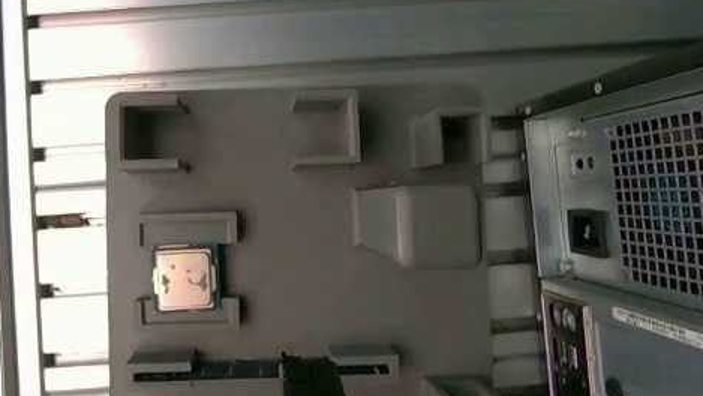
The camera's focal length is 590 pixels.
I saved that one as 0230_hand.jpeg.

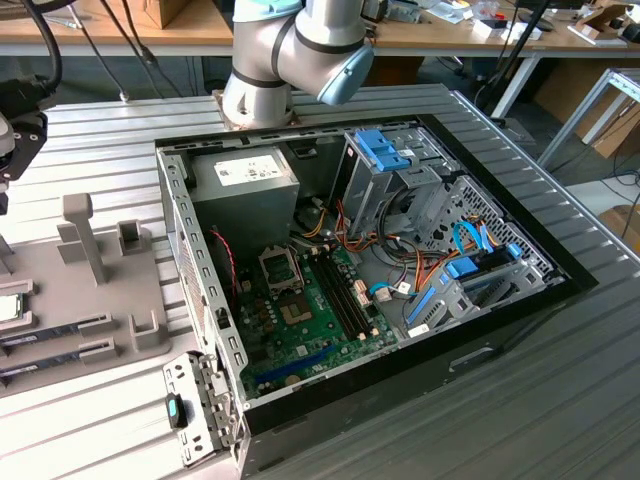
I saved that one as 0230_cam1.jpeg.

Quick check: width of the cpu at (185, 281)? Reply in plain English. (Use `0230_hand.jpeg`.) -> The width of the cpu at (185, 281) is 1.4 in.
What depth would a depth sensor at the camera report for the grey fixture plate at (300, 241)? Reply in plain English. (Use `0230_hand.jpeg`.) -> The z-distance from the camera to the grey fixture plate at (300, 241) is 13.4 in.
